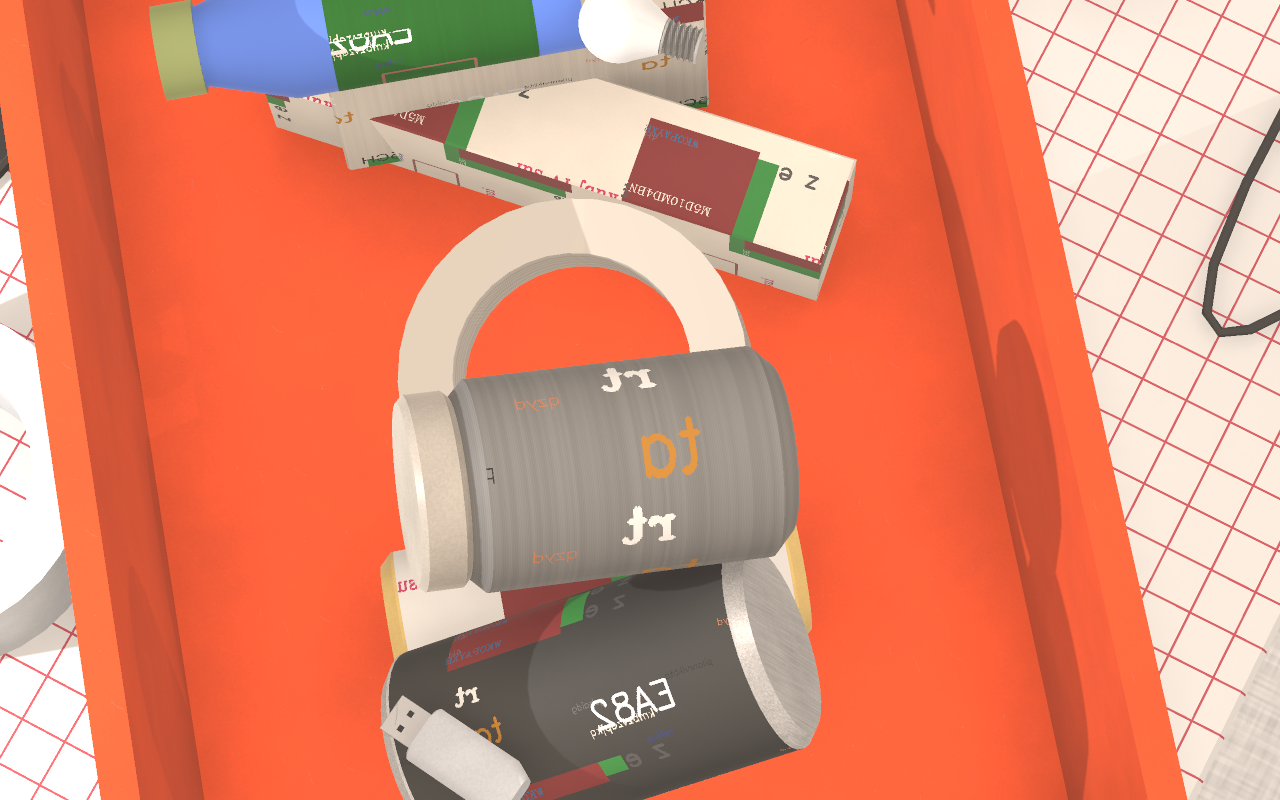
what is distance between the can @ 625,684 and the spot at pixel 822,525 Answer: 15.5 cm.
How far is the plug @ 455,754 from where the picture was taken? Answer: 106.7 cm.
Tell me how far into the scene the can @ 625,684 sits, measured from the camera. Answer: 106.3 cm.
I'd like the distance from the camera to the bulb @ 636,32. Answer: 110.5 cm.
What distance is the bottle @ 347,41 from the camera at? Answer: 111.4 cm.
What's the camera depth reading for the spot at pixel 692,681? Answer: 105.6 cm.
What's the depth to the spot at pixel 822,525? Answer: 119.7 cm.
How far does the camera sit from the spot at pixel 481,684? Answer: 108.0 cm.
